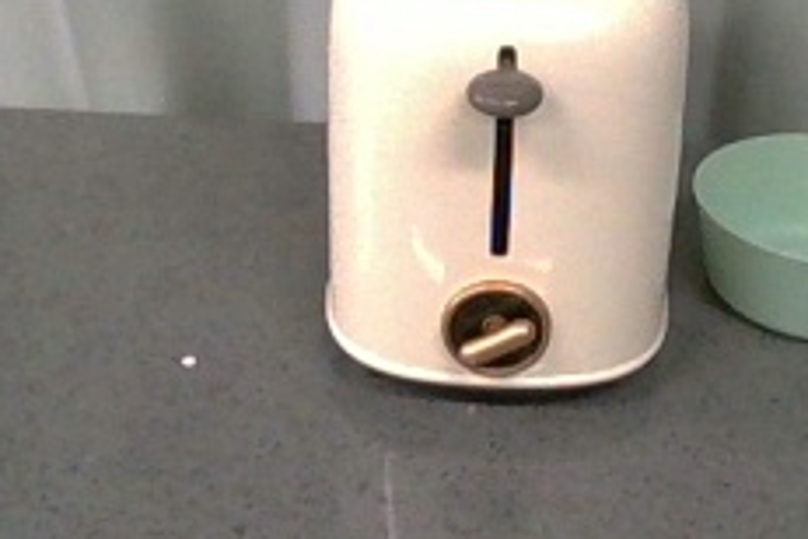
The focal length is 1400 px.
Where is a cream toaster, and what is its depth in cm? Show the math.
Position in the image: (501, 85)
Edges: (329, 114), (679, 119)
Size in pixels = √((679 − 329)² + (119 − 114)²) = 350 px
True size ≈ 12.2 cm
Depth = focal length × true size / size in pixels = 1400 × 12.2 / 350 = 48.8 cm
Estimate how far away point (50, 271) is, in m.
0.630
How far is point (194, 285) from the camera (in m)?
0.619
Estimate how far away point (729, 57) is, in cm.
74.7
